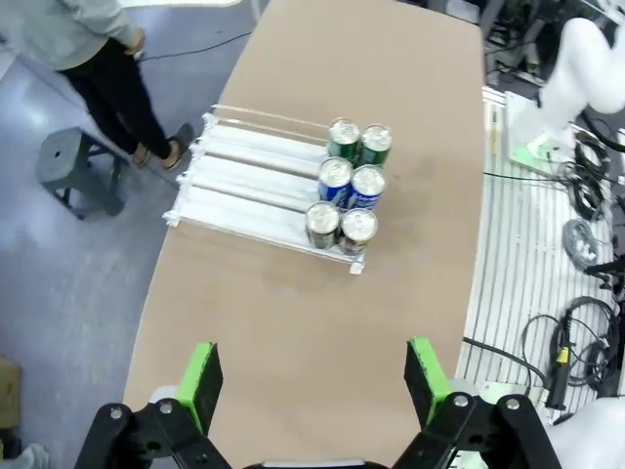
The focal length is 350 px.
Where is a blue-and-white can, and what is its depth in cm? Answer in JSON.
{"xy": [335, 171], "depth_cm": 52.9}
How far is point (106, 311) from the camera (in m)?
1.46
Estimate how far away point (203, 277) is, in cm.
62.9
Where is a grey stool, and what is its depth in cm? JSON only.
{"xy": [63, 166], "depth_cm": 120.0}
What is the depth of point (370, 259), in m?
0.64
